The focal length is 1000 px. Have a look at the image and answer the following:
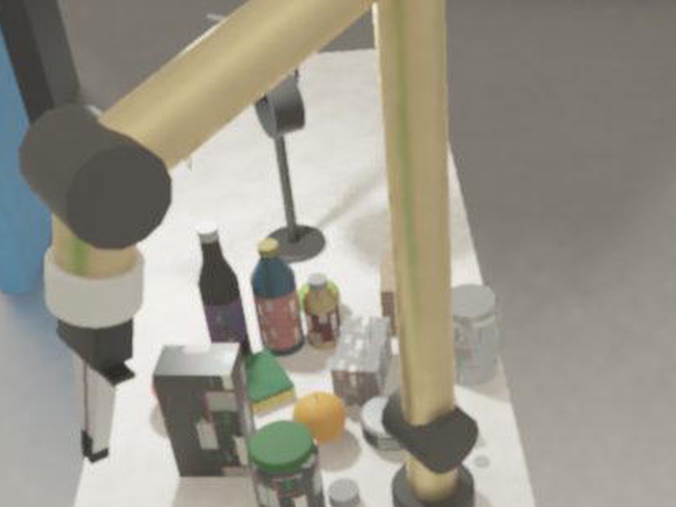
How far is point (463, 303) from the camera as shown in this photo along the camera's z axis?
137.6 cm

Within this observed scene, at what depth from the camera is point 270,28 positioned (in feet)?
2.554

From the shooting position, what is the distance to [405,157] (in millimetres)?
944

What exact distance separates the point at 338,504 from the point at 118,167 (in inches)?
26.30

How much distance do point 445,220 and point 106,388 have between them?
0.365 metres

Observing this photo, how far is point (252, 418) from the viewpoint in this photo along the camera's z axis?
52.27 inches

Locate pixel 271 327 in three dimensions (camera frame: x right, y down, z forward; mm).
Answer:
(-97, 111, 1491)

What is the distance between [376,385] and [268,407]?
6.35 inches

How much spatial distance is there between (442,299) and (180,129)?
0.390 m

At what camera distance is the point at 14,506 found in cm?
229.5

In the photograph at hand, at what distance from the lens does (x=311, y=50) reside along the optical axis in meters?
0.806

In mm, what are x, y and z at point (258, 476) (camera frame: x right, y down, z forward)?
(-92, 260, 1165)

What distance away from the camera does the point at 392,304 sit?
4.931 ft

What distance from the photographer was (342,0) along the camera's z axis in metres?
0.803
